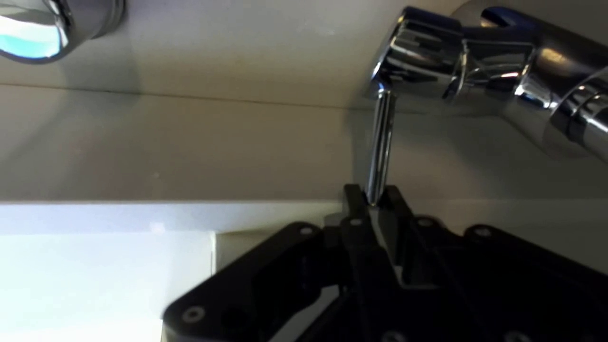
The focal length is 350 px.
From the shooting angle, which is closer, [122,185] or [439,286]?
[439,286]

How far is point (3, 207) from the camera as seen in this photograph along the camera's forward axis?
0.138 metres

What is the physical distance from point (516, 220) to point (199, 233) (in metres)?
0.181

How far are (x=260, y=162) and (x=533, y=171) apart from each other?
0.574ft

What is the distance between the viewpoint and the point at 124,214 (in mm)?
151

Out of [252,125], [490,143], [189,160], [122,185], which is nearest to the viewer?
[122,185]

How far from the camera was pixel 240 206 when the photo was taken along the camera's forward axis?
0.161 metres

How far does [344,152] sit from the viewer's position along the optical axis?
209 millimetres

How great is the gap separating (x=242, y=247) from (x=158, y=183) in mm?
49

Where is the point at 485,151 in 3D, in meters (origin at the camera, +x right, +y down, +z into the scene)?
(0.121, -0.014, 0.235)

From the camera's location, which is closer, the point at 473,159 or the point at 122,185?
the point at 122,185

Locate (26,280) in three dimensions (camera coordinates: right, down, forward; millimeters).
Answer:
(-135, 53, 169)

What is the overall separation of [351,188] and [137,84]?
0.150 m

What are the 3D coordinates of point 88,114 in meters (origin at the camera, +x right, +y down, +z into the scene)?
(-0.121, -0.032, 0.194)

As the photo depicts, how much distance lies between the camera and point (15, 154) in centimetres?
16.1

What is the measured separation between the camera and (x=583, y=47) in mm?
166

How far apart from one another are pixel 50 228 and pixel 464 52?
0.203 meters

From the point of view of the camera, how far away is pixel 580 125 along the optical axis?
15.4cm

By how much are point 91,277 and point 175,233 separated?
0.173 ft

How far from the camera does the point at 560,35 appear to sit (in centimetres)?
17.4

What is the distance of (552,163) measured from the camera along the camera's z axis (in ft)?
0.774

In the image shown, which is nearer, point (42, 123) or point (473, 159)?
point (42, 123)

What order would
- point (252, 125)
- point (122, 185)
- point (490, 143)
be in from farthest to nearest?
point (490, 143)
point (252, 125)
point (122, 185)
